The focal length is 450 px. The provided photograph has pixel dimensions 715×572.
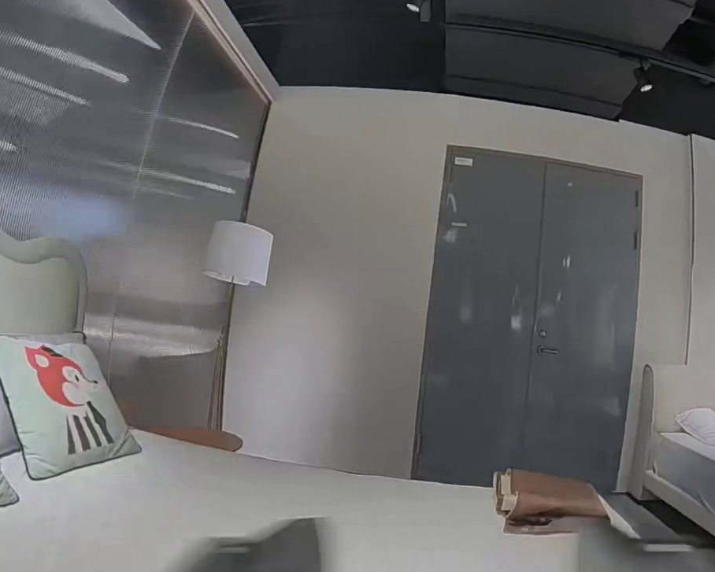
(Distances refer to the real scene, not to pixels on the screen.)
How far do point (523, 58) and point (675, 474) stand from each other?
2762mm

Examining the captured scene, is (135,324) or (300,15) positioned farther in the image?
(300,15)

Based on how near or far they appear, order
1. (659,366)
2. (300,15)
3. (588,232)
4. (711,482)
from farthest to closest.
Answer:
1. (300,15)
2. (588,232)
3. (659,366)
4. (711,482)

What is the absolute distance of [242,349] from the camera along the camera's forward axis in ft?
10.175

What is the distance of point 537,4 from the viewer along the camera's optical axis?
2.007 metres

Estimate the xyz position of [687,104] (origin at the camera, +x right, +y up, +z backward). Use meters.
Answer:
(2.573, 1.589, -2.784)

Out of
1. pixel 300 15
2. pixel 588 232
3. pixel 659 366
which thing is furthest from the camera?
pixel 300 15

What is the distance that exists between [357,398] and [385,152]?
172.4 centimetres

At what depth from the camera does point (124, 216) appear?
1984 mm

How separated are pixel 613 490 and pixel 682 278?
1.639 meters

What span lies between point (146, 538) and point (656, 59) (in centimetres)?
312.4

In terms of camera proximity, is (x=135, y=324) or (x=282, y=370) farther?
(x=282, y=370)

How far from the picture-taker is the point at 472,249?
2937 mm

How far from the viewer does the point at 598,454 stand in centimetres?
260.4

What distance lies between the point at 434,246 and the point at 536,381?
1142mm

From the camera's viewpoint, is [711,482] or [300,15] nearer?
[711,482]

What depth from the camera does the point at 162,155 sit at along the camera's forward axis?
2.223 metres

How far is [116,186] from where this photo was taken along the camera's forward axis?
6.223ft

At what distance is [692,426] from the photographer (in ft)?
6.905

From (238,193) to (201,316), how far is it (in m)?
0.926

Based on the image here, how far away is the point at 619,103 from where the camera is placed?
2.679m

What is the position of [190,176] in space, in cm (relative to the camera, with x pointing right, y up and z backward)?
(-99.3, 63.8, -250.9)

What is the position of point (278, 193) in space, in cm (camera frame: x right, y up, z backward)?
(-58.9, 66.8, -323.7)
